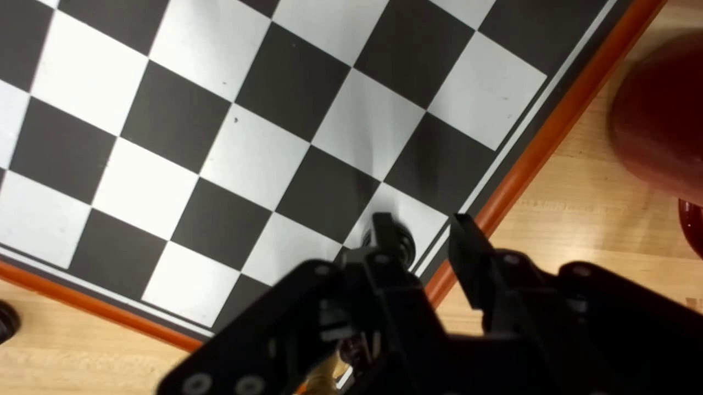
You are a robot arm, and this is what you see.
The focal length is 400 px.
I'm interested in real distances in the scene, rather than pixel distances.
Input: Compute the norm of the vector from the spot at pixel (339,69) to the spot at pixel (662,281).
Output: 0.232 meters
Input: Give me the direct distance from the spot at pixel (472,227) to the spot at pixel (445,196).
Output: 0.050 meters
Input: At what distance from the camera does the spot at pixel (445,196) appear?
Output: 0.201 meters
